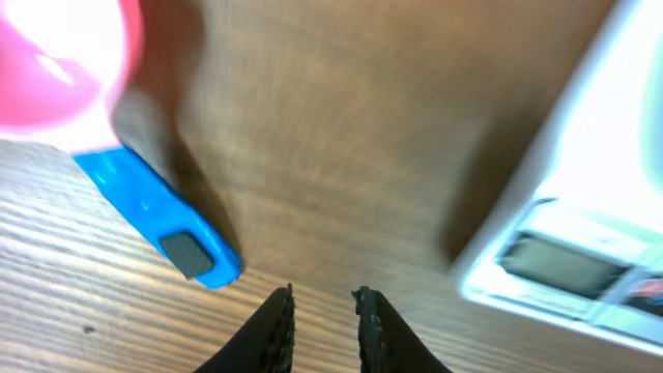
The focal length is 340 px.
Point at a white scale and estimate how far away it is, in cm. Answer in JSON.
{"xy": [560, 263], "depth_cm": 15.3}
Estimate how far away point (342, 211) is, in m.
0.157
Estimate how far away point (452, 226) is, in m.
0.164
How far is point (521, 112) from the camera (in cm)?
14.5
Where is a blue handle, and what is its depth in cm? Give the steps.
Position in the image: (162, 217)
Endpoints: (97, 152), (229, 282)
Size in pixels = sqrt((229 - 97)^2 + (282 - 152)^2) = 185 px
Actual size ≈ 7.7 cm
Distance = focal length * actual size / size in pixels = 340 * 7.7 / 185 = 14.2 cm
